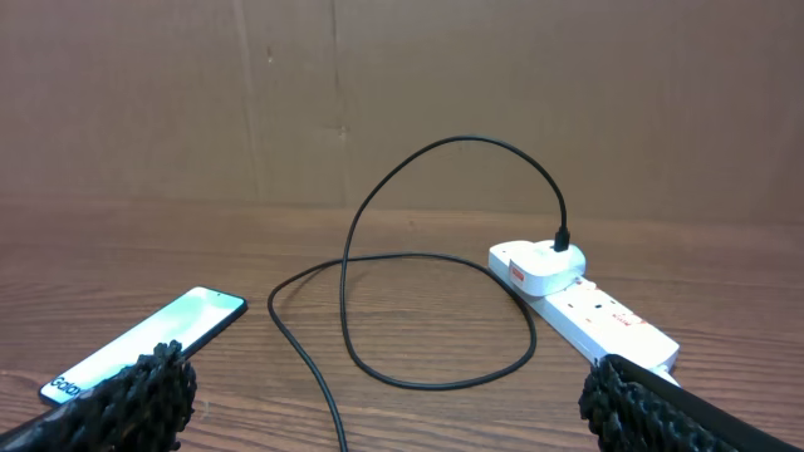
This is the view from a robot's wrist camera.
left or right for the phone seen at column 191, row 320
left
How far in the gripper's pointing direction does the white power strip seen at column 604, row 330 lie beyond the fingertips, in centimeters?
20.2 cm
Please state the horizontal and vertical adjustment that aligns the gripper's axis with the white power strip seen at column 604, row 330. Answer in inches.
6.8 in to the right / 6.0 in down
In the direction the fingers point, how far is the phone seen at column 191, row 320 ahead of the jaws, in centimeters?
24.2 cm
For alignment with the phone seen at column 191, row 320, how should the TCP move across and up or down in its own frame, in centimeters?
20.0 cm to the left / 17.4 cm down
